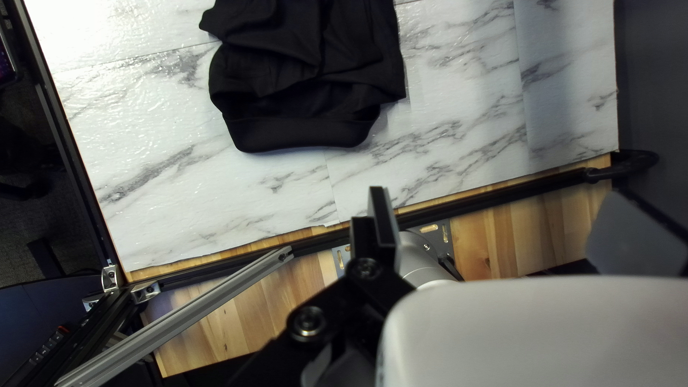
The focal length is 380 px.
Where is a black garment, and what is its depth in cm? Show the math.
Position in the image: (306, 66)
Opposite edges: (209, 77), (402, 67)
Size in pixels = sqrt((402 - 209)^2 + (77 - 67)^2) = 193 px
Actual size ≈ 25.1 cm
Distance = focal length * actual size / size in pixels = 380 * 25.1 / 193 = 49.4 cm
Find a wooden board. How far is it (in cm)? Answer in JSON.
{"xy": [517, 238], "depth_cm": 61.1}
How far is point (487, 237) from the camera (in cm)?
60.2
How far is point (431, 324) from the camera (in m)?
0.069
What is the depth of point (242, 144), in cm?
49.0
